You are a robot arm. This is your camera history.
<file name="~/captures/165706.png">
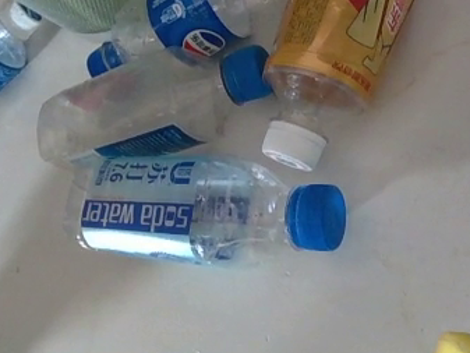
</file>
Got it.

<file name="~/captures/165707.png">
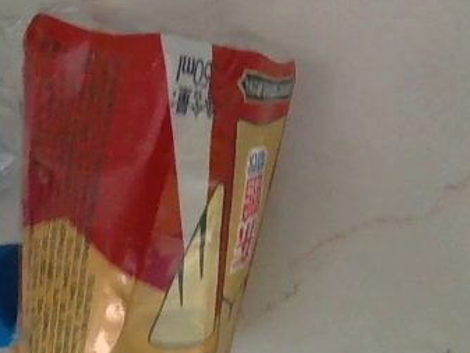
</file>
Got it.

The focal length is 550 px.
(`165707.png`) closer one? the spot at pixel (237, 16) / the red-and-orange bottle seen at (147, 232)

Between the spot at pixel (237, 16) and the red-and-orange bottle seen at (147, 232), the one closer to the camera is the red-and-orange bottle seen at (147, 232).

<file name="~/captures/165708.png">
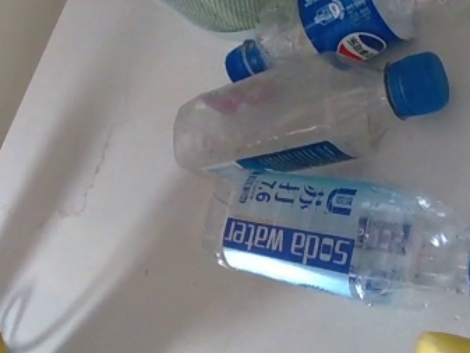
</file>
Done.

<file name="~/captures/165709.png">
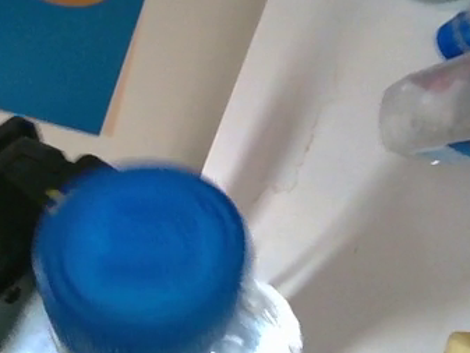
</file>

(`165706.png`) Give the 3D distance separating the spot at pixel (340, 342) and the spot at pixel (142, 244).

Measured in 3D, the distance from the spot at pixel (340, 342) to the spot at pixel (142, 244) is 112 mm.

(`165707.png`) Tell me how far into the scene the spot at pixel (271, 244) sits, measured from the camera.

From the lens, the spot at pixel (271, 244) is about 161 mm away.

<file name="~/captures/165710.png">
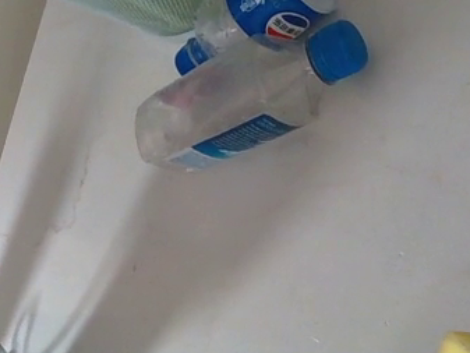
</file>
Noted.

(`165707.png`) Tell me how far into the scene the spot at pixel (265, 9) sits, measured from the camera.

The scene depth at the spot at pixel (265, 9) is 152 mm.

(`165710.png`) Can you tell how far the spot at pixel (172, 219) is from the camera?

The spot at pixel (172, 219) appears at a camera distance of 419 mm.

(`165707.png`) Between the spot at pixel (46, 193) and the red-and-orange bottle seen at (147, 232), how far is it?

From the red-and-orange bottle seen at (147, 232) to the spot at pixel (46, 193) it is 25 mm.

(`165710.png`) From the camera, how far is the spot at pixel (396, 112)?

Measured from the camera, the spot at pixel (396, 112) is 309 mm away.

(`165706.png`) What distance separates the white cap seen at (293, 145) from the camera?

The depth of the white cap seen at (293, 145) is 279 mm.

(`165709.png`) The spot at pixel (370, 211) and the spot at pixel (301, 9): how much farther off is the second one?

Along the optical axis, the spot at pixel (301, 9) is offset behind the spot at pixel (370, 211) by 155 mm.

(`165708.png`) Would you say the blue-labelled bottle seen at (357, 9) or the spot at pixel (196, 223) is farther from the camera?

From the camera's viewpoint, the farther of the blue-labelled bottle seen at (357, 9) and the spot at pixel (196, 223) is the spot at pixel (196, 223).

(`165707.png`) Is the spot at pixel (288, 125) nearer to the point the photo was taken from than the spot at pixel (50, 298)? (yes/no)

no

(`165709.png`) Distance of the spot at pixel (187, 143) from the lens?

Measured from the camera, the spot at pixel (187, 143) is 757 mm away.

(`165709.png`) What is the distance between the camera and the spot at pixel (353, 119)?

In camera coordinates, the spot at pixel (353, 119) has a depth of 465 mm.

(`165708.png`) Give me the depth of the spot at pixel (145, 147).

The spot at pixel (145, 147) has a depth from the camera of 454 mm.

